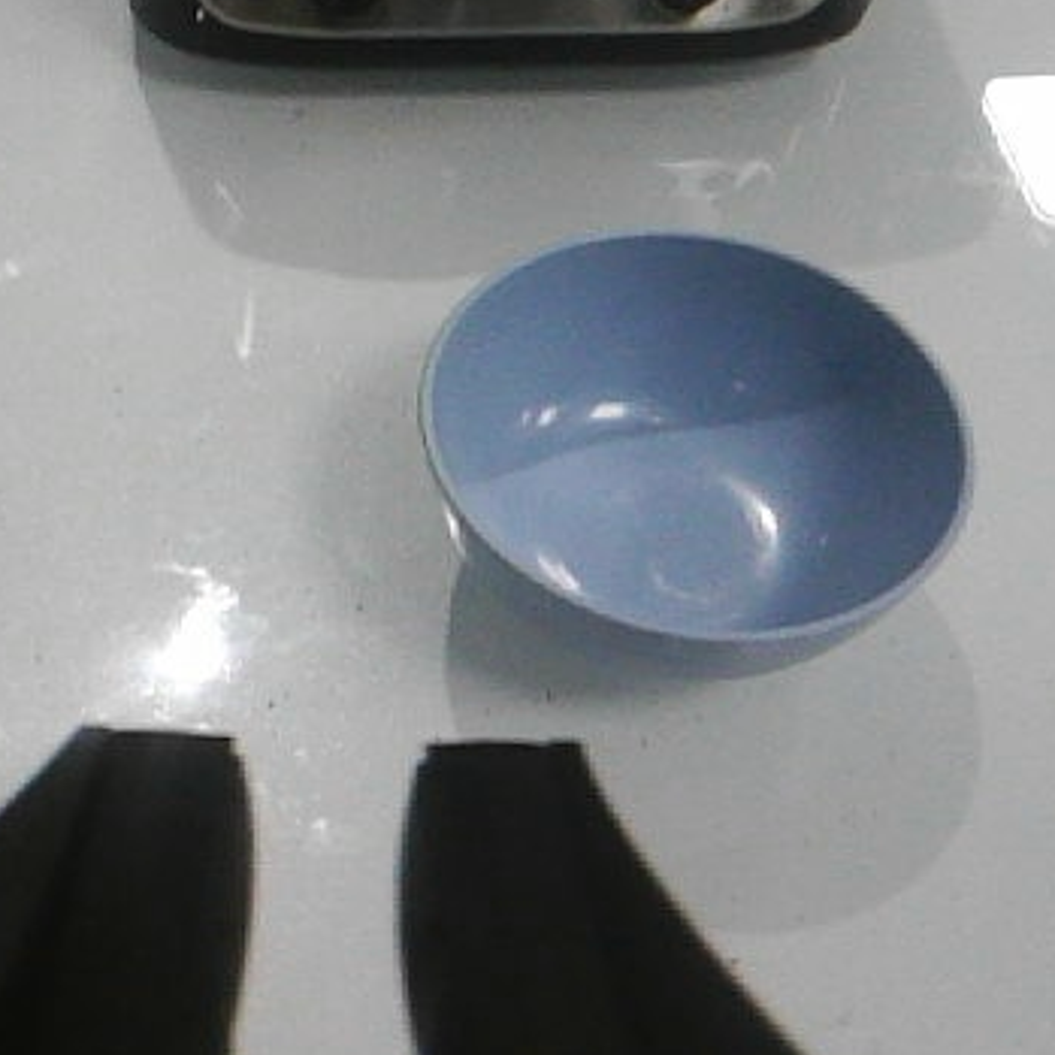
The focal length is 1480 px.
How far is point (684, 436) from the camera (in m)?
0.429
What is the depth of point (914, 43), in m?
0.557
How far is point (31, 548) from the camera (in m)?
0.407
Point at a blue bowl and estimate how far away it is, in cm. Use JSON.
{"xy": [690, 442], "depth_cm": 42.7}
